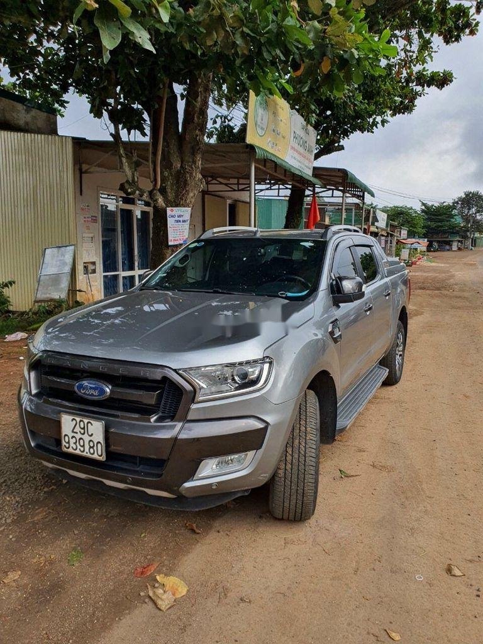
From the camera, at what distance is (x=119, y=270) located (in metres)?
10.5

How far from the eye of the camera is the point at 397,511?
2.91 m

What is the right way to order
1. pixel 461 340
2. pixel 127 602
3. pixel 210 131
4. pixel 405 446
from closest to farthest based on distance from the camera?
pixel 127 602 < pixel 405 446 < pixel 461 340 < pixel 210 131

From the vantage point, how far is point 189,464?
88.8 inches

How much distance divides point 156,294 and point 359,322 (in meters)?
1.59

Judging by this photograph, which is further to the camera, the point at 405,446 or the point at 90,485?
the point at 405,446

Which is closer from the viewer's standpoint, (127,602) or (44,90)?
(127,602)

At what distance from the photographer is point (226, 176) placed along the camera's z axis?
11852 millimetres

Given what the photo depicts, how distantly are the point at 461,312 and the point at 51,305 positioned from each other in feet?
30.1

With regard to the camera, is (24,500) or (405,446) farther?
(405,446)

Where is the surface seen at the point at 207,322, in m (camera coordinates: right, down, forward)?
(-0.19, 0.00, 2.68)

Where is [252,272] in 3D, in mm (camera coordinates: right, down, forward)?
(84, -377, 3617)

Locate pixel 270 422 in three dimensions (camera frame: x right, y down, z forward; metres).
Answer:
(0.14, 0.50, 2.34)

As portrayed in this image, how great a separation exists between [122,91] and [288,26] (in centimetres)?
327

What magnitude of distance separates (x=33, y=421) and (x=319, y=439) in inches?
63.1

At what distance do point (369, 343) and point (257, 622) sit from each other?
2.55 m

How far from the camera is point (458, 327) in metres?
9.20

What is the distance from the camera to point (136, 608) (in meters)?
2.16

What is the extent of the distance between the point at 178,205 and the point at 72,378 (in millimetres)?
4791

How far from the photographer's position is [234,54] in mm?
5023

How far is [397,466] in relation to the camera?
11.4 feet

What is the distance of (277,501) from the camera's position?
2.65m

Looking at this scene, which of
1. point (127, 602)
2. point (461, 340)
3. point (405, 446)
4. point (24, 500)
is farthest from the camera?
point (461, 340)
